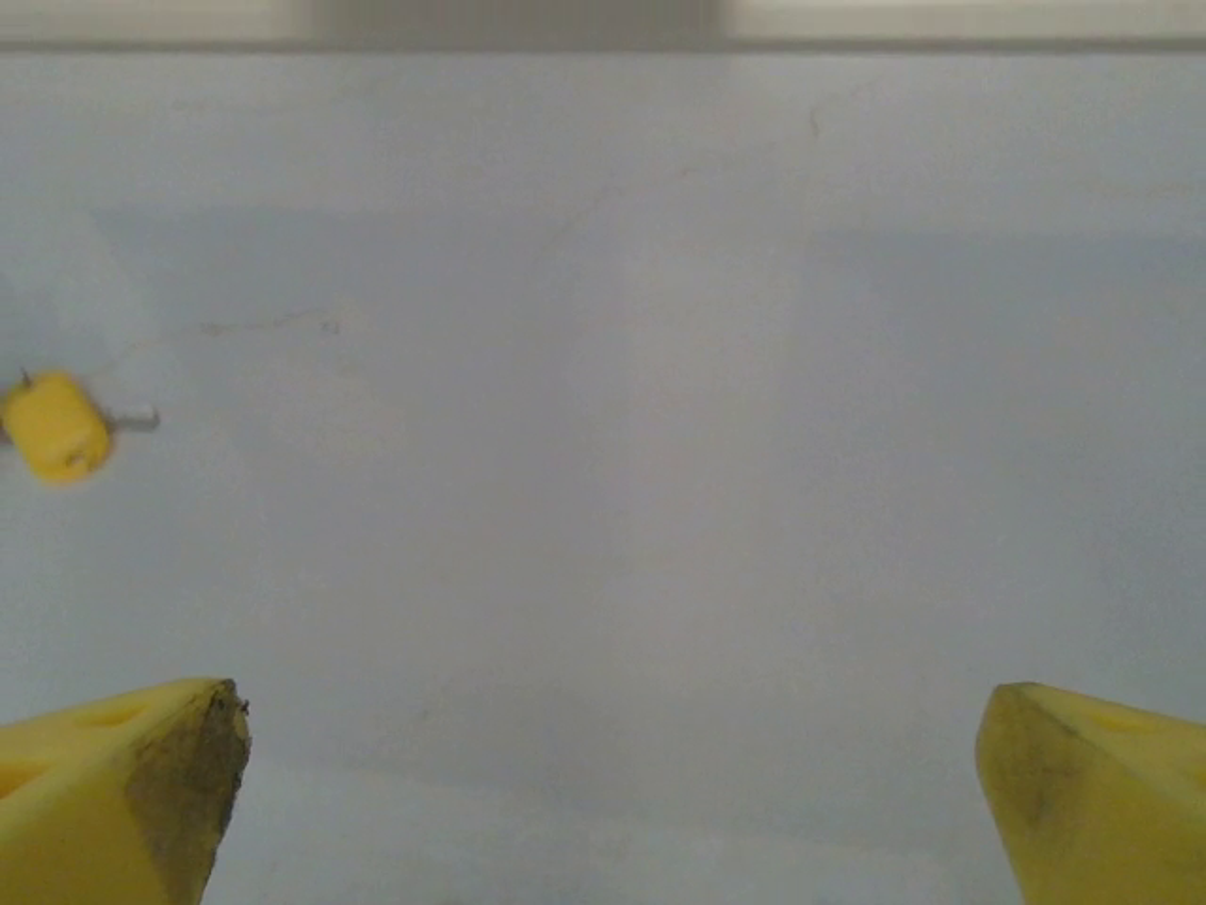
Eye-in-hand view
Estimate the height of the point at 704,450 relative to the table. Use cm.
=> about 0.0 centimeters
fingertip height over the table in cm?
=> about 6.2 centimeters
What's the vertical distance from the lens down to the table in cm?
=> about 15.5 centimeters
